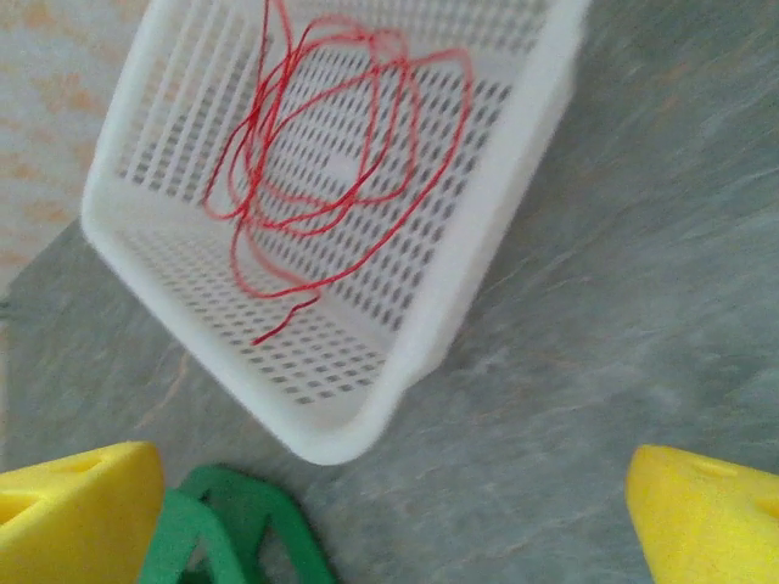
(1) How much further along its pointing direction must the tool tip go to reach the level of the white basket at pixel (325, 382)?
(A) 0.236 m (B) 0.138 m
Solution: (B) 0.138 m
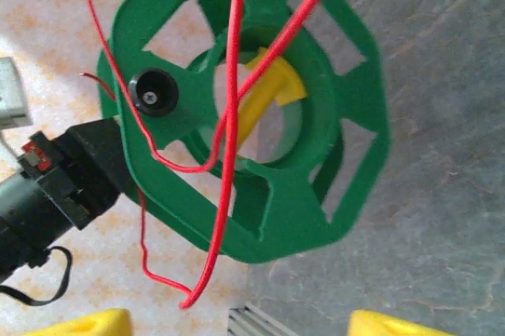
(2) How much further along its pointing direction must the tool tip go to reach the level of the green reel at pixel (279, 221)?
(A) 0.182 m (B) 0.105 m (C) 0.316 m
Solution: (A) 0.182 m
